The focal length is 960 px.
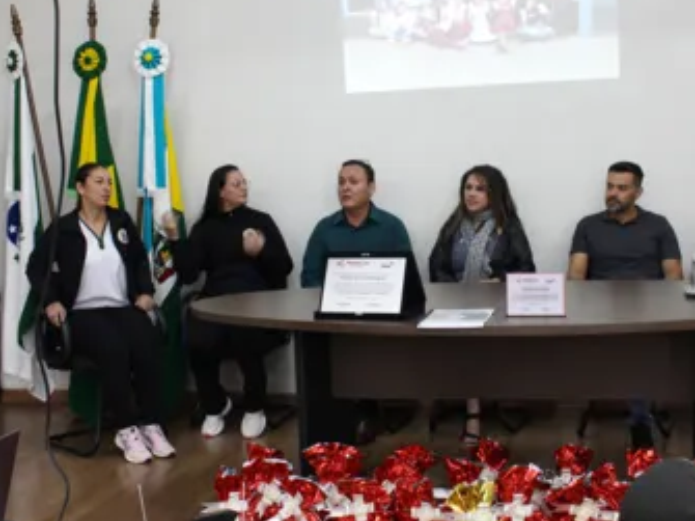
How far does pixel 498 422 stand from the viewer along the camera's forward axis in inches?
169

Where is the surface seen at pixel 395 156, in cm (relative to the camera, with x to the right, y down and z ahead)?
(23, -50, 456)

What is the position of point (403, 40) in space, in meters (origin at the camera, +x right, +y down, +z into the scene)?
(0.27, -1.05, 4.50)

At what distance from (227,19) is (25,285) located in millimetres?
1603

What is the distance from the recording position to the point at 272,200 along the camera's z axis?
15.5 feet

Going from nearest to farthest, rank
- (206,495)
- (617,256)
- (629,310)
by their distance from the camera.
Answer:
(629,310), (206,495), (617,256)

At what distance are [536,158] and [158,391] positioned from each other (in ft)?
6.52

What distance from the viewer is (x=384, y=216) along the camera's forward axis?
4375 mm

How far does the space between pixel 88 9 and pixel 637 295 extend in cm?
322

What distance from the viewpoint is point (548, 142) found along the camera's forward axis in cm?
440

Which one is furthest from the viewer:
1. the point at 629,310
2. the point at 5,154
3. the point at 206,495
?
the point at 5,154

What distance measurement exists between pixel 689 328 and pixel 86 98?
3.23 metres

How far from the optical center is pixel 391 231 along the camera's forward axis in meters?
4.34

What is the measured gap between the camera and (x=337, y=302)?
273 centimetres

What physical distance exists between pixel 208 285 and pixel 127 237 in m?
0.44

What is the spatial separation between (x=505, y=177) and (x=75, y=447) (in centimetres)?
224

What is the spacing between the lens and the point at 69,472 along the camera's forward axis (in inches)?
149

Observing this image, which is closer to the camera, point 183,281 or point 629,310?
point 629,310

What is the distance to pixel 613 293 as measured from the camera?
3020 millimetres

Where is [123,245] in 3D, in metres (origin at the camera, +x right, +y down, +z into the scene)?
(-0.97, -0.07, 4.20)

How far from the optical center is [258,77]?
4692mm

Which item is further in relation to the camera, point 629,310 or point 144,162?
point 144,162
